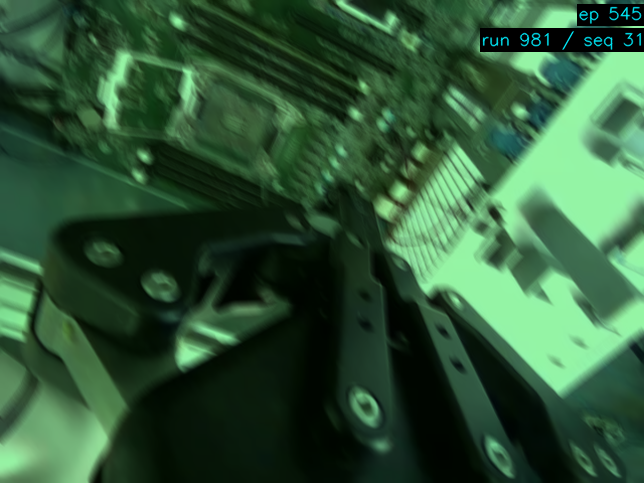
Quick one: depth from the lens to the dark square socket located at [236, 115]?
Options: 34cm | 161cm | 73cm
34cm
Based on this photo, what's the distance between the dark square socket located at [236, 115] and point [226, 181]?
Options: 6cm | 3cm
6cm
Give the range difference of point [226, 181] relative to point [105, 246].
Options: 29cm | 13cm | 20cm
29cm
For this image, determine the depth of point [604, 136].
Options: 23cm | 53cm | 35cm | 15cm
35cm
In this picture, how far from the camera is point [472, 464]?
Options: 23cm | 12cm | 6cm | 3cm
6cm
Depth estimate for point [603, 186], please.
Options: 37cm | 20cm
37cm
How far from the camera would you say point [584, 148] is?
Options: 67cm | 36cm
36cm
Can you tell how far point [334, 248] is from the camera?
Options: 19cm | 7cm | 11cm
11cm
